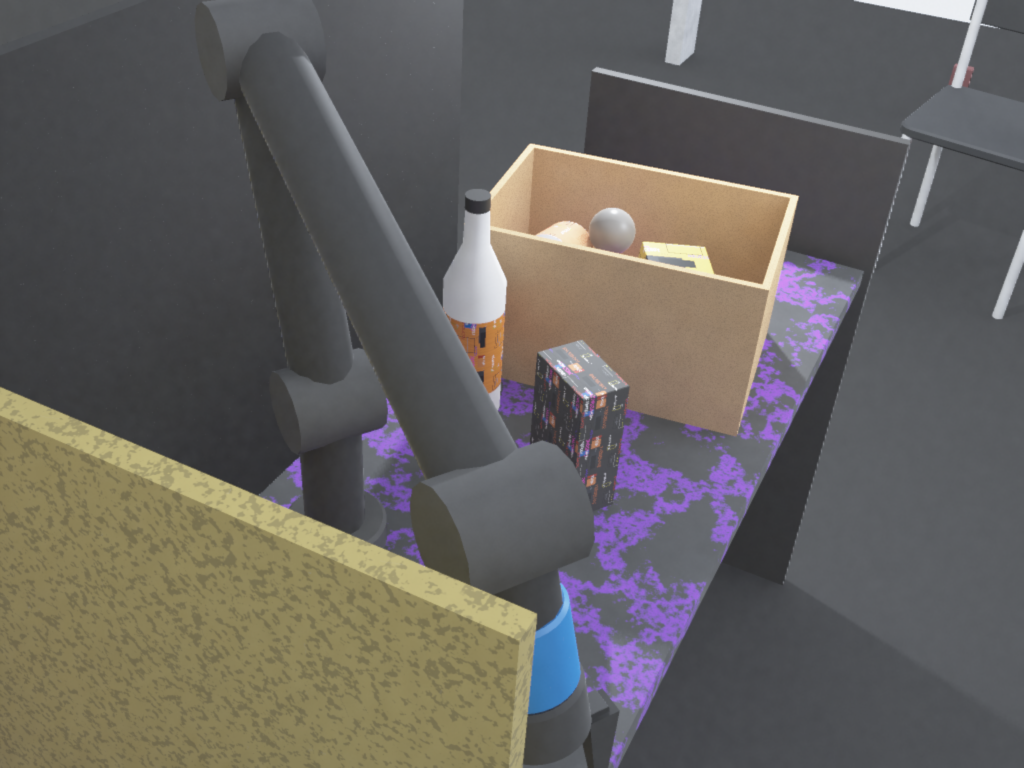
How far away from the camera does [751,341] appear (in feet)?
4.365

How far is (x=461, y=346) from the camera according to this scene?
2.612 feet

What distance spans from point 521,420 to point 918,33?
4.402 meters

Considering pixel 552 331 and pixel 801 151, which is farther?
pixel 801 151

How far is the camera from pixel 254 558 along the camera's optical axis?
2.028 ft

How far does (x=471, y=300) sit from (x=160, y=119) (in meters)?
0.422

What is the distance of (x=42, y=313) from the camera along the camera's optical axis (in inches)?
48.30

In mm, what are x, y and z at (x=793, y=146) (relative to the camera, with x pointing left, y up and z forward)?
(-446, 377, 1754)

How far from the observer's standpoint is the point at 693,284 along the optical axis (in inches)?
51.71

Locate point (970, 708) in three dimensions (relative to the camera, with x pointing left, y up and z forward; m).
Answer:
(-0.837, -0.593, 2.020)

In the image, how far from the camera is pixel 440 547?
0.709 meters

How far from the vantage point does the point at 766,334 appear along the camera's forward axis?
1605mm

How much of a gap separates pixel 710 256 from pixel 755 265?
0.064 metres

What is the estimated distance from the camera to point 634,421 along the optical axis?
4.691 ft

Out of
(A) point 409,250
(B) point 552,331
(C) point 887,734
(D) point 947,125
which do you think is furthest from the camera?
(D) point 947,125

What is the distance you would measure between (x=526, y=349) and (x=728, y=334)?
0.268m

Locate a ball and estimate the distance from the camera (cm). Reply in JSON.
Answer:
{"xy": [612, 230], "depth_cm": 145.6}

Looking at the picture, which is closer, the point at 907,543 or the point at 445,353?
the point at 445,353
